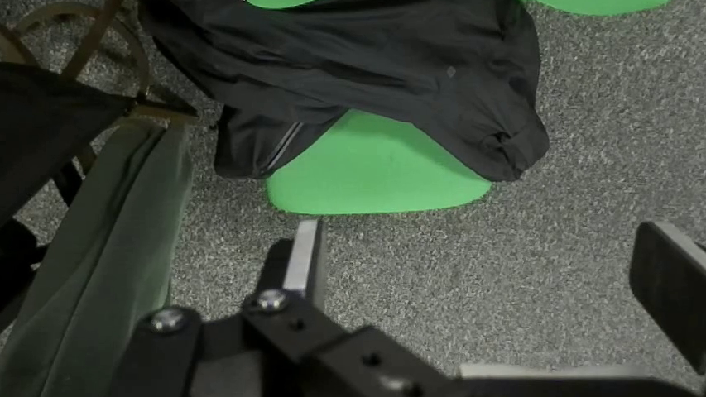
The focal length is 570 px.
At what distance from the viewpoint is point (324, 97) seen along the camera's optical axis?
0.847 metres

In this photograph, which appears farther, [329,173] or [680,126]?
[680,126]

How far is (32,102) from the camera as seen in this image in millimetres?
707

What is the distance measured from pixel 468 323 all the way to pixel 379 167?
108.3cm

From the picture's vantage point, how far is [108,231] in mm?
639

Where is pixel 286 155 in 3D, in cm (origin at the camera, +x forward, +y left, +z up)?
(92.4, 10.7, 7.1)

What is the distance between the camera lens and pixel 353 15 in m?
0.799

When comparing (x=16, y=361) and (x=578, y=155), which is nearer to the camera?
(x=16, y=361)

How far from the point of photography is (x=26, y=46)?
122.0cm

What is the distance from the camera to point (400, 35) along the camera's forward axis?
82.9cm

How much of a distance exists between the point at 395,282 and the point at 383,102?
98.7 cm

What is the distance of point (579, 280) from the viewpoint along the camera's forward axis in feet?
6.228

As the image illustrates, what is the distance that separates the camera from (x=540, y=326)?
6.491 ft

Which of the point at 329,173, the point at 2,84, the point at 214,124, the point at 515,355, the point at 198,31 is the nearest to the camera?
the point at 2,84

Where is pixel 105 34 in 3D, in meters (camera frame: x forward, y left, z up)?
(1.242, 0.541, 0.361)

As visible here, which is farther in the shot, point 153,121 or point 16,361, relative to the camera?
point 153,121

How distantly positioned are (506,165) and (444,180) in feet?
0.372

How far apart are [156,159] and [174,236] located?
12.1 centimetres

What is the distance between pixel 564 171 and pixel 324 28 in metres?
1.088

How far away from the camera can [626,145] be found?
1.650 m

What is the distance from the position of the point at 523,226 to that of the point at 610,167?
311mm

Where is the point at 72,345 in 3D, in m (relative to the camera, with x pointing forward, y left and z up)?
(0.475, 0.229, -0.120)

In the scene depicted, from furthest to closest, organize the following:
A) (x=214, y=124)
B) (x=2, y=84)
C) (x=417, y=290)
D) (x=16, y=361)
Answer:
(x=417, y=290) → (x=214, y=124) → (x=2, y=84) → (x=16, y=361)
